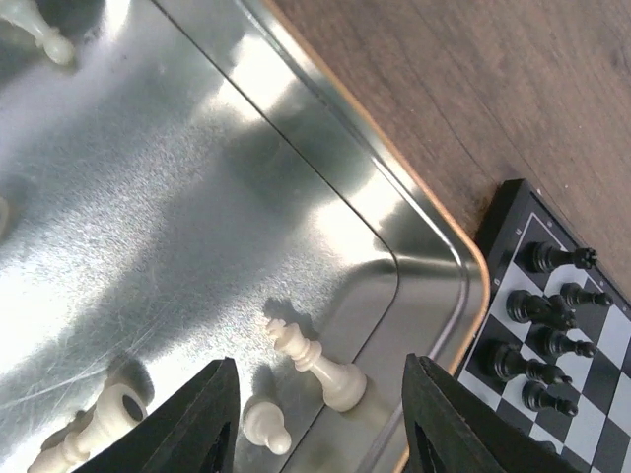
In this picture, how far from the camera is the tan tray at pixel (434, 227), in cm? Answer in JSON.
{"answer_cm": 14.0}
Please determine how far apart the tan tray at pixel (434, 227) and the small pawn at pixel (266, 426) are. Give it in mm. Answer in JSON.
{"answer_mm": 99}
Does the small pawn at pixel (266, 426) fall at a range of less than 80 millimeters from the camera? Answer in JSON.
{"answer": false}
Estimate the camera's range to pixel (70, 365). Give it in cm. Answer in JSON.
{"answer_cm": 12.8}
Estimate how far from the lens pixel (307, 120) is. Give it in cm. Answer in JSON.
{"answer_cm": 13.6}
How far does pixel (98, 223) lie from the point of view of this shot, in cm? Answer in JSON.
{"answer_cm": 13.2}
